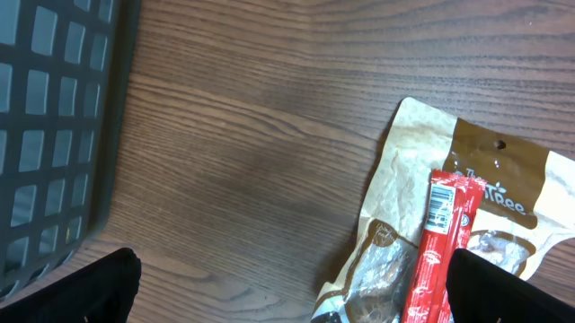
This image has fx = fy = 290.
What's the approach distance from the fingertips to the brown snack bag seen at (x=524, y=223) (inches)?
3.7 in or so.
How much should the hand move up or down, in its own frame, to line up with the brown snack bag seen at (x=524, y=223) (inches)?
The gripper should go 2.3 in down.
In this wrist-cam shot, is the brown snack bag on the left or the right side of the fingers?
The brown snack bag? right.
